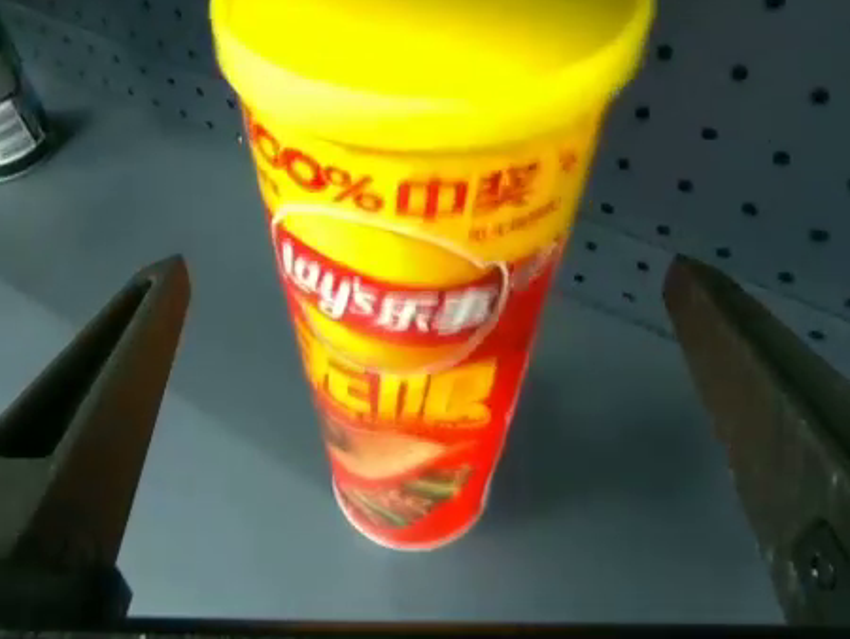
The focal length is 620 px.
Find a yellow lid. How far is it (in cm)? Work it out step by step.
Position in the image: (405, 53)
Edge pixels: (218, 53), (639, 53)
Size in the image = 639 - 218 = 421 px
Physical size ~ 6.1 cm
Depth = focal length * physical size / size in the image = 620 * 6.1 / 421 = 9.0 cm
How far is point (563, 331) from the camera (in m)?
0.32
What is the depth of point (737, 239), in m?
0.27
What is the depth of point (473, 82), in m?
0.08
